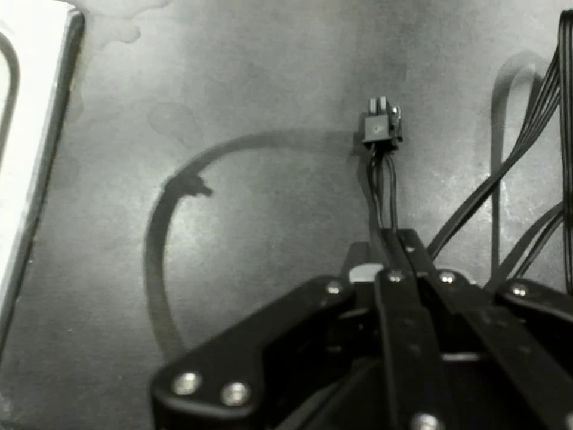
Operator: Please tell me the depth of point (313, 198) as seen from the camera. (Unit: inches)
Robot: Around 7.8 inches.
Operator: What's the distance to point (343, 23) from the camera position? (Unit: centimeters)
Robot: Roughly 20.7 centimeters from the viewpoint.
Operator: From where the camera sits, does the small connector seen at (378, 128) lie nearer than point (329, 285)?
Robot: no
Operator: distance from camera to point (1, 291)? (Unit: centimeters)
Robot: 20.5 centimeters or so.
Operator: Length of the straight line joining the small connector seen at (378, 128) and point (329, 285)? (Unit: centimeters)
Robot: Around 8.8 centimeters.
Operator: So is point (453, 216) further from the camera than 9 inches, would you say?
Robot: no
